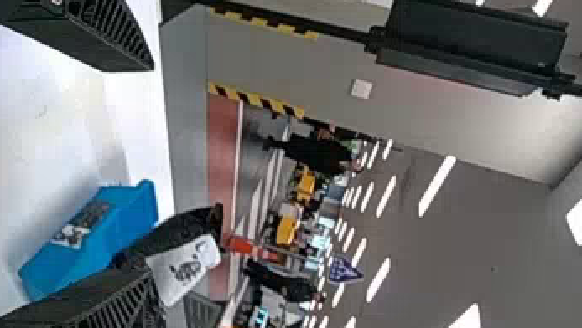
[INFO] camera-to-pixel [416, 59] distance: 1.67 meters
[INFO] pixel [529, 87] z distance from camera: 1.60 meters
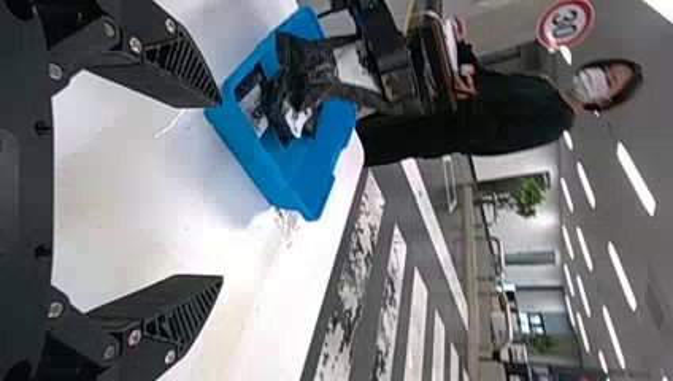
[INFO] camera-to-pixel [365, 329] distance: 2.52 meters
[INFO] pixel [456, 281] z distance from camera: 5.91 meters
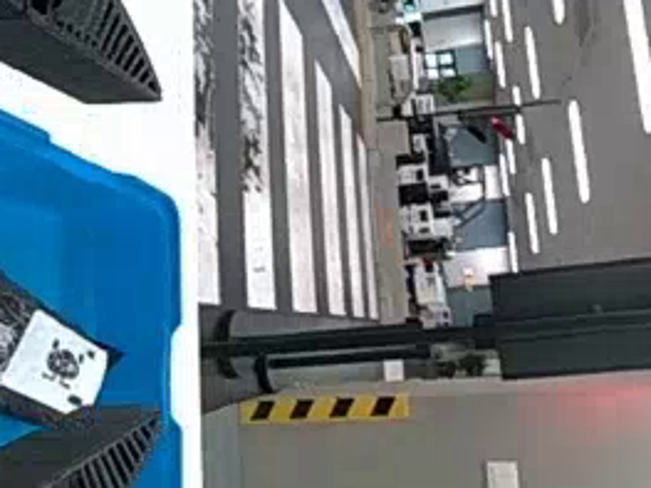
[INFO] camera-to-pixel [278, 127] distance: 3.46 meters
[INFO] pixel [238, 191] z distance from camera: 2.82 meters
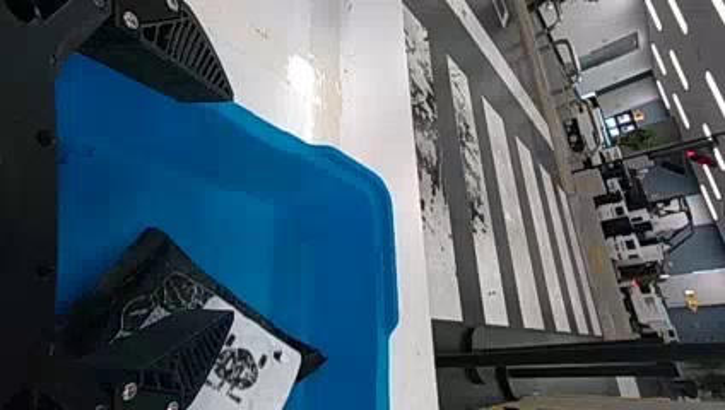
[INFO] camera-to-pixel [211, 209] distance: 0.27 meters
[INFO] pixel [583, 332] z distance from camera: 4.46 meters
